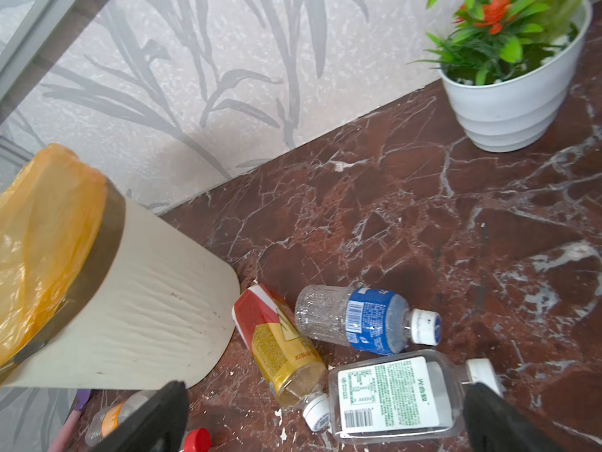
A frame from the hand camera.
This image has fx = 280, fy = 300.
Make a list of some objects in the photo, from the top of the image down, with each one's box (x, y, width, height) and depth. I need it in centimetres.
- white trash bin: [3, 199, 237, 190], 36.0 cm
- plastic bottle with blue label: [295, 285, 146, 70], 28.0 cm
- clear rectangular bottle: [329, 349, 173, 95], 25.4 cm

